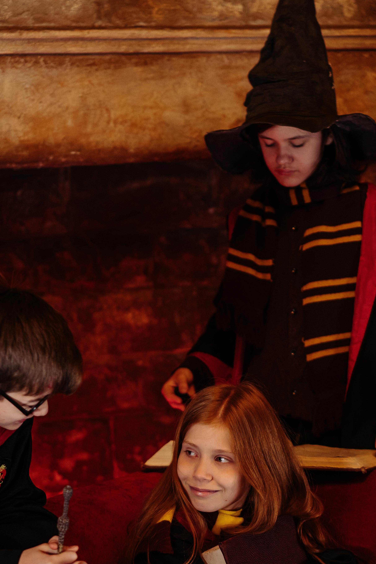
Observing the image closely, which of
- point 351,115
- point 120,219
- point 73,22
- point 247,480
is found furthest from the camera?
point 120,219

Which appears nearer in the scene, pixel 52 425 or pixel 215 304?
pixel 215 304

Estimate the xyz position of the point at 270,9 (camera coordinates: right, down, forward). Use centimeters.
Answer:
(27, -88, 266)

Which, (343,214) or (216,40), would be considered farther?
(216,40)

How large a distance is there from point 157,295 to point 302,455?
132 centimetres

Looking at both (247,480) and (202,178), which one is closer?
(247,480)

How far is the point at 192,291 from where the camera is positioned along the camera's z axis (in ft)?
10.1

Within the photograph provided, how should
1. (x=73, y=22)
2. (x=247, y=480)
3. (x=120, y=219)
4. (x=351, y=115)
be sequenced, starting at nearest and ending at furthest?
(x=247, y=480), (x=351, y=115), (x=73, y=22), (x=120, y=219)

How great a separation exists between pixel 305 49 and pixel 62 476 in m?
1.75

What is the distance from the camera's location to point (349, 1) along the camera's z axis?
272cm

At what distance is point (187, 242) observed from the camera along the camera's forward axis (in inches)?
120

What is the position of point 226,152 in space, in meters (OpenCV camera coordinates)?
(0.11, -0.36, 2.26)

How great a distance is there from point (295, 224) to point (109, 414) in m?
1.22

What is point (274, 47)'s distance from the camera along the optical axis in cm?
208

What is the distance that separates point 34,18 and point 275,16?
0.80 m

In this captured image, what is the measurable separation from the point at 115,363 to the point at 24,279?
0.46m

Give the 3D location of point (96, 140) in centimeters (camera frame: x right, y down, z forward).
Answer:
(-29, -44, 254)

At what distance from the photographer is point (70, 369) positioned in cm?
141

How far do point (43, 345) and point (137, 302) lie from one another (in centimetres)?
164

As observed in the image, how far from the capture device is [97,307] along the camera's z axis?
116 inches

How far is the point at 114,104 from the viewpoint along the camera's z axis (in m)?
2.55

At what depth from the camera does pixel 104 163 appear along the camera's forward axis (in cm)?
256

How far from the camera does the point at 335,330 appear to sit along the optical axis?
2016mm
